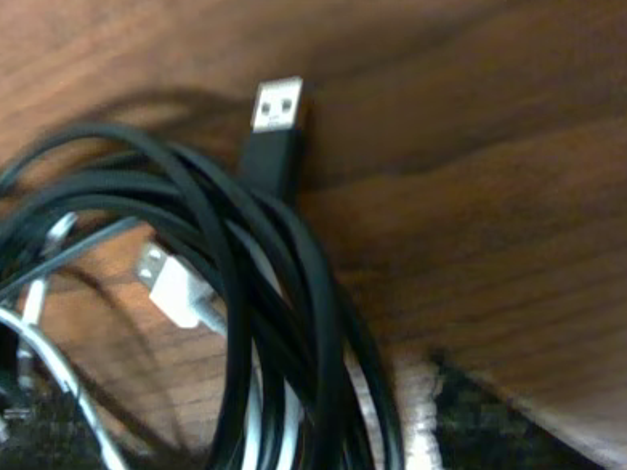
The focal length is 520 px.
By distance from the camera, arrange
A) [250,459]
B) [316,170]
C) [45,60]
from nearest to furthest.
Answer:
[250,459]
[316,170]
[45,60]

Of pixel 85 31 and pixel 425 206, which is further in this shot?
pixel 85 31

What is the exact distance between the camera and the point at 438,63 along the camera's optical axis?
0.12 meters

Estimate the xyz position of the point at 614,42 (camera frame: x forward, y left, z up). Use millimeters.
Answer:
(113, -60, 39)

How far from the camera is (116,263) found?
0.471ft

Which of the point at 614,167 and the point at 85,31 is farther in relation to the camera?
the point at 85,31

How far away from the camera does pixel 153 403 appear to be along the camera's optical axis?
14.1 centimetres

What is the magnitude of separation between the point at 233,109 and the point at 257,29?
0.069ft

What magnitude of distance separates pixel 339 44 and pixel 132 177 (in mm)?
59

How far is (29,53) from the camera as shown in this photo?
15.1 cm

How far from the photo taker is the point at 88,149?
14.5 centimetres

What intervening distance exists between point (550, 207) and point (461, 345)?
0.04m

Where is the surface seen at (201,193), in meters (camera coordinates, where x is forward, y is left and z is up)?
(0.105, 0.023, 0.009)

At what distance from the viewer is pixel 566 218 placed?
11.6 centimetres

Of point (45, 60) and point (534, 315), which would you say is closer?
point (534, 315)

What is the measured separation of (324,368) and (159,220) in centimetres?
5.0

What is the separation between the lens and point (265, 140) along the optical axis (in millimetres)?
119

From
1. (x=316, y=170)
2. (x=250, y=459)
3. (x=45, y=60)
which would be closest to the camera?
(x=250, y=459)

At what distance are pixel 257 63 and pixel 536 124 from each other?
0.217 feet

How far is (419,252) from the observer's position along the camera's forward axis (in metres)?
0.12

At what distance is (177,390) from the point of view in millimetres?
139

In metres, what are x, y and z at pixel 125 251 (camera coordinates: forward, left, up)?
(0.143, 0.053, -0.005)

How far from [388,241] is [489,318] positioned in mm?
27
